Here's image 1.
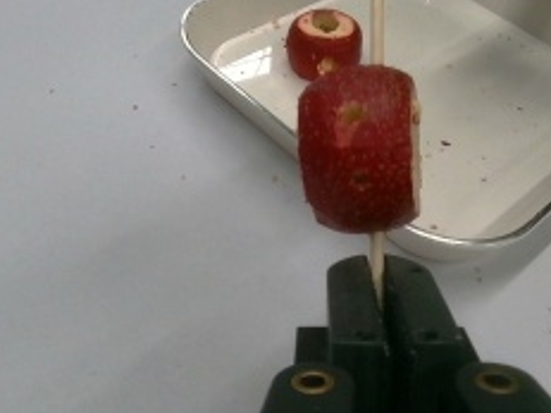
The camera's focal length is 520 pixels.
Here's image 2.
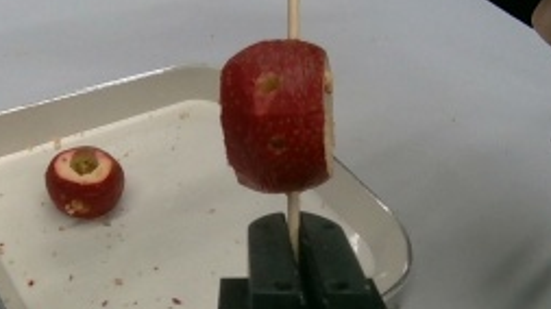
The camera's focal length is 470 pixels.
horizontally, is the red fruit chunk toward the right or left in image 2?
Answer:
Left.
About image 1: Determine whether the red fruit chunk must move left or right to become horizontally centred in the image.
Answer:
Left.
